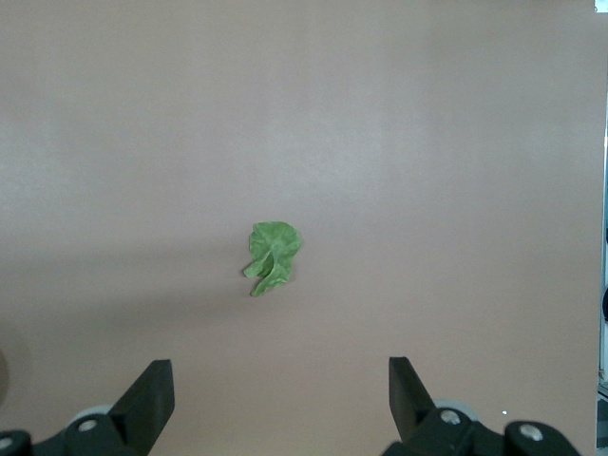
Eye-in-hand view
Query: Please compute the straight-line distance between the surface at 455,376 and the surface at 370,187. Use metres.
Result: around 0.402 metres
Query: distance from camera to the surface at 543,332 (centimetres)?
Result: around 71.6 centimetres
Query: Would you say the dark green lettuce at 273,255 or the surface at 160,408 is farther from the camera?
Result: the dark green lettuce at 273,255
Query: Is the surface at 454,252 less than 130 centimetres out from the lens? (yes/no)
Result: yes
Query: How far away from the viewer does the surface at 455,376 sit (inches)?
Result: around 27.8 inches
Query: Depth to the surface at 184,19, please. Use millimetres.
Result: around 588 millimetres
